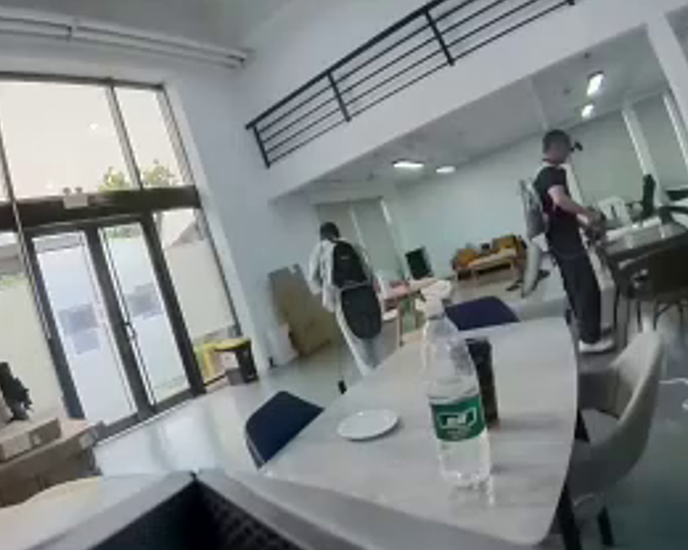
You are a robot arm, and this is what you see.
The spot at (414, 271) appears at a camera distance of 286 in.
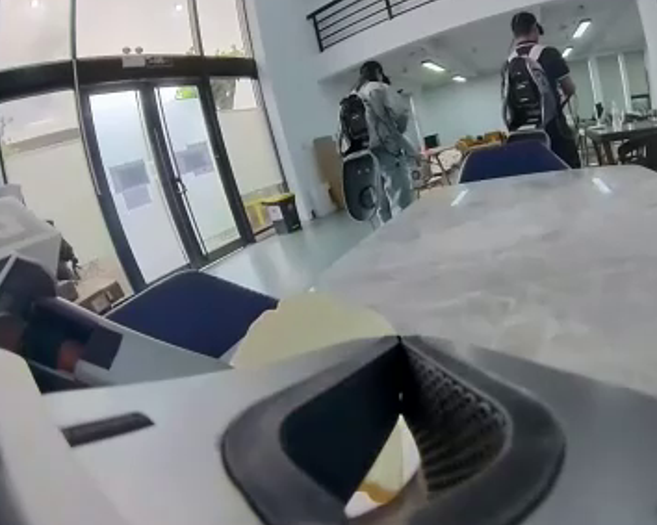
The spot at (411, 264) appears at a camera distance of 17 in.
